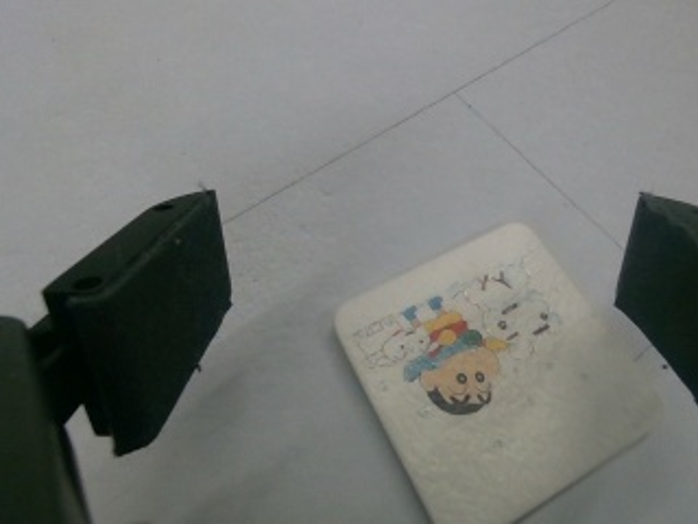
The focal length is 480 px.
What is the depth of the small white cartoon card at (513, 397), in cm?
10.8
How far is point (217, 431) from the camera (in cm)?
10.7
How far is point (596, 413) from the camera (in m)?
0.11
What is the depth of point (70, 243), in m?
0.13
